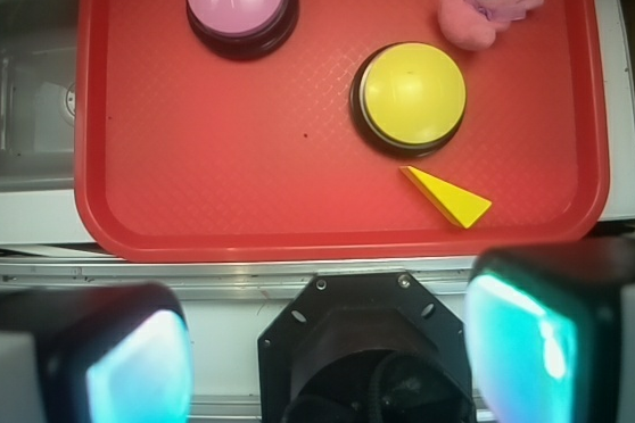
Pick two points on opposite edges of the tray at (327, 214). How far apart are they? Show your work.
Physical size ≈ 40.6 cm
Opposite edges: (77, 79), (602, 79)
Size in pixels = 602 - 77 = 525 px
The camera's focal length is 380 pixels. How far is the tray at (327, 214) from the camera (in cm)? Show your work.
Distance = focal length * physical size / size in pixels = 380 * 40.6 / 525 = 29.4 cm
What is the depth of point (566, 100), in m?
0.298
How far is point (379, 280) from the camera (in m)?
0.271
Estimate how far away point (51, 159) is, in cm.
28.5
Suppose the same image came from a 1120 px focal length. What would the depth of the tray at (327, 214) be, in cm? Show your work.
Distance = focal length * physical size / size in pixels = 1120 * 40.6 / 525 = 86.6 cm
